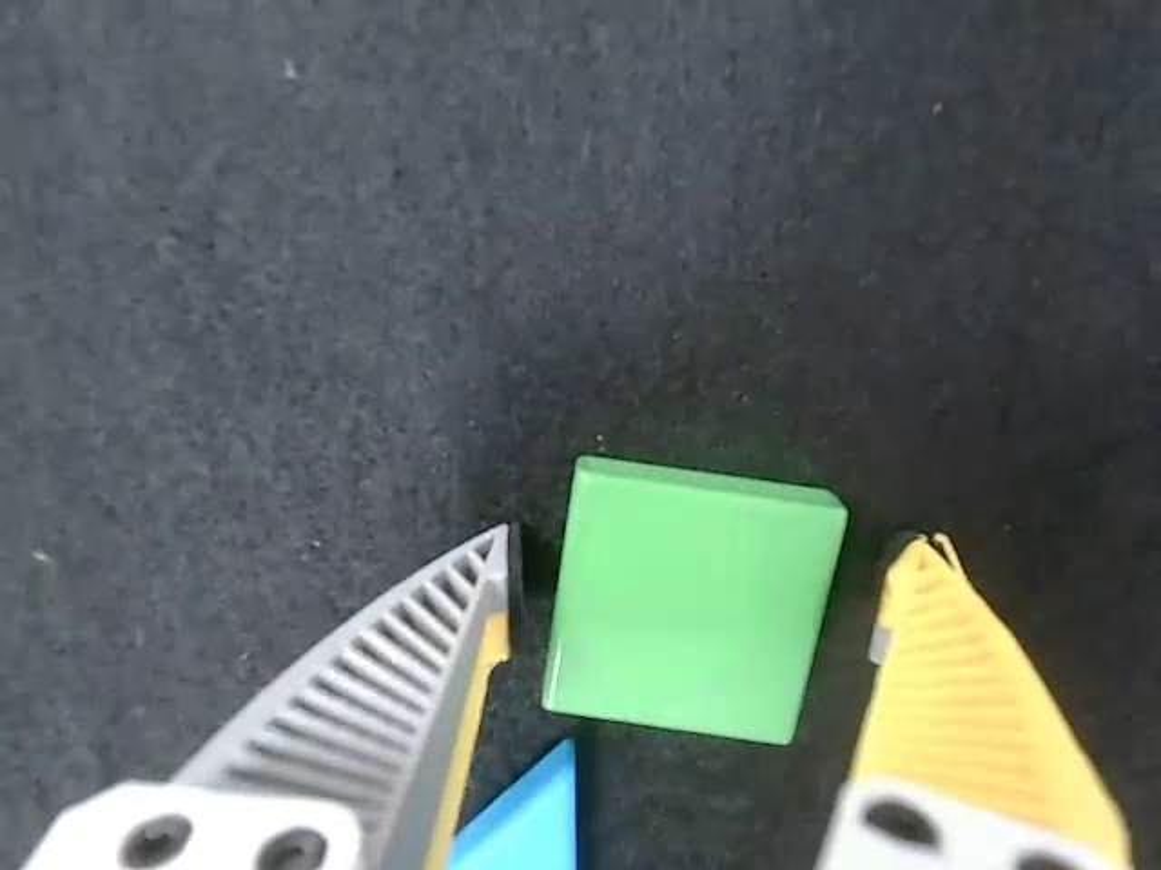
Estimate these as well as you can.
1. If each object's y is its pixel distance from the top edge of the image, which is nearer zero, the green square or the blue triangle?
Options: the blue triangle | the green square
the green square
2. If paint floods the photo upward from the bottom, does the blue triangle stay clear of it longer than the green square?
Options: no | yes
no
